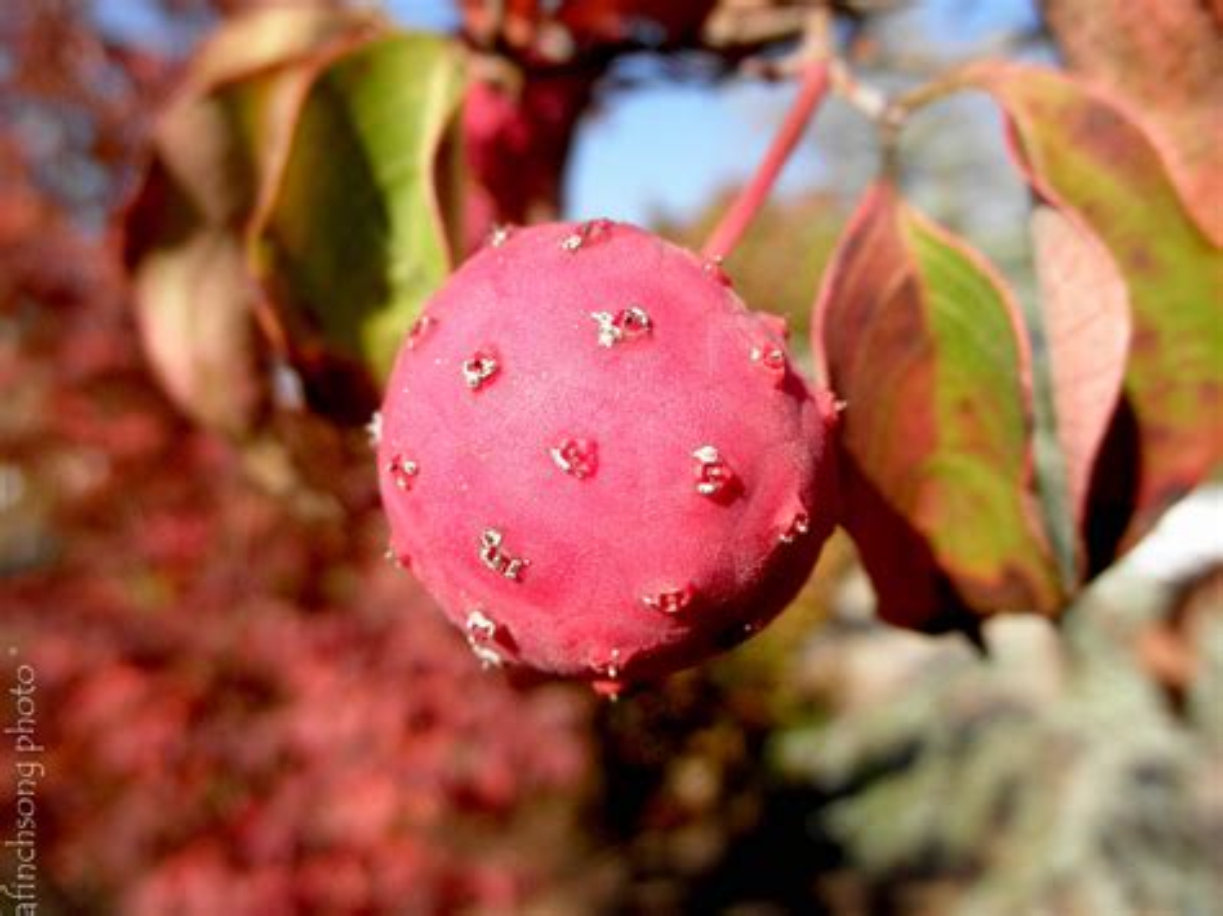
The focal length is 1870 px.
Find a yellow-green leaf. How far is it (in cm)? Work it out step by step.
Position in the image: (365, 197)
Endpoints: (331, 347), (401, 34)
Apparent span = √((401 - 331)² + (347 - 34)²) = 321 px
Real span ≈ 2.1 cm
Distance = focal length · real span / apparent span = 1870 · 2.1 / 321 = 12.2 cm
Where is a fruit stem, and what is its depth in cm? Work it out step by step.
Position in the image: (770, 163)
Endpoints: (713, 259), (826, 60)
Apparent span = √((826 - 713)² + (259 - 60)²) = 229 px
Real span ≈ 1.4 cm
Distance = focal length · real span / apparent span = 1870 · 1.4 / 229 = 11.4 cm
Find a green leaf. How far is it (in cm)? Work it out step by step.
Position in the image: (935, 411)
Endpoints: (878, 189), (986, 612)
Apparent span = √((986 - 878)² + (612 - 189)²) = 437 px
Real span ≈ 2.6 cm
Distance = focal length · real span / apparent span = 1870 · 2.6 / 437 = 11.1 cm
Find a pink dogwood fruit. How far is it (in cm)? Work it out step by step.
Position in the image: (602, 458)
Endpoints: (452, 277), (757, 628)
Apparent span = √((757 - 452)² + (628 - 277)²) = 465 px
Real span ≈ 2.4 cm
Distance = focal length · real span / apparent span = 1870 · 2.4 / 465 = 9.7 cm
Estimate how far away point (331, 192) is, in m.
0.13
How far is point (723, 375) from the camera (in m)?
0.10
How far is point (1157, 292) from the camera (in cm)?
11.1
